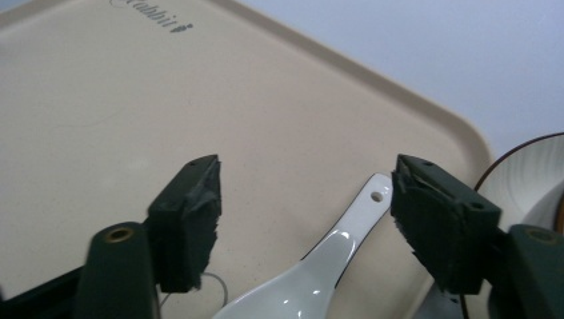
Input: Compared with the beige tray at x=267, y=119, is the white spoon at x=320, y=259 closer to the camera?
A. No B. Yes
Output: B
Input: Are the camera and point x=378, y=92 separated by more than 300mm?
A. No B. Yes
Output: A
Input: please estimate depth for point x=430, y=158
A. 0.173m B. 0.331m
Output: A
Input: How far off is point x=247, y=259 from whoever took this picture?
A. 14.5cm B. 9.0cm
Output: A
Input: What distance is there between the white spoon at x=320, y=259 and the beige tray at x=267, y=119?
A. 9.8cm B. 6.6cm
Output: A
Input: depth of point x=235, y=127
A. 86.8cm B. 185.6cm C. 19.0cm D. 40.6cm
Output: C
